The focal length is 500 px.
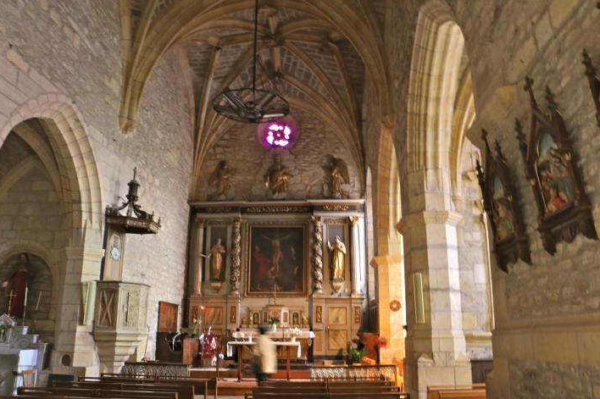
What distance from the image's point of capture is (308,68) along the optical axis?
641 inches

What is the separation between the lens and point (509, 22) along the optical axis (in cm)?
447

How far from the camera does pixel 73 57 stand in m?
8.85

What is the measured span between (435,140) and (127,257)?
6.90 metres

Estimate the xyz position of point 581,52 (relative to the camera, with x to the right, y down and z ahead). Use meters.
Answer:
(1.90, -0.99, 3.39)

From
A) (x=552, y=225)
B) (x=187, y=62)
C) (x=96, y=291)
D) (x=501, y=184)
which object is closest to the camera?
(x=552, y=225)

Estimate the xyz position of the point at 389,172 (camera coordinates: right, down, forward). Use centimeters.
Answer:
(227, -69, 1276)

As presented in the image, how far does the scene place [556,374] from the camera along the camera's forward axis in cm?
375

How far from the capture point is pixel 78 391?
537 cm

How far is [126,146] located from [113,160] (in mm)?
822

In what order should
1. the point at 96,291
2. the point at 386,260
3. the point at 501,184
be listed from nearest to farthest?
the point at 501,184
the point at 96,291
the point at 386,260

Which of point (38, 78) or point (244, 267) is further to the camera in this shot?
point (244, 267)

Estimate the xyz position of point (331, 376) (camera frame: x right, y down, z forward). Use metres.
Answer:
(0.54, 3.00, 8.51)

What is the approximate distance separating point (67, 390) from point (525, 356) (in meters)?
4.59

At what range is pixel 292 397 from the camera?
208 inches

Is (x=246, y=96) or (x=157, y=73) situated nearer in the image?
(x=157, y=73)

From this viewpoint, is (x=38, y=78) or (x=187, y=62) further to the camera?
(x=187, y=62)

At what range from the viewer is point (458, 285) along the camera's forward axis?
7.76 m

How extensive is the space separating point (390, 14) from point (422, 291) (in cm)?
592

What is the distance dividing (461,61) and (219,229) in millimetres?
9924

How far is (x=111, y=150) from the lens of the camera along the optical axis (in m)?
10.3

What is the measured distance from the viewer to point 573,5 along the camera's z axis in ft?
11.3

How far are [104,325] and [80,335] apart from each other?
1.41ft
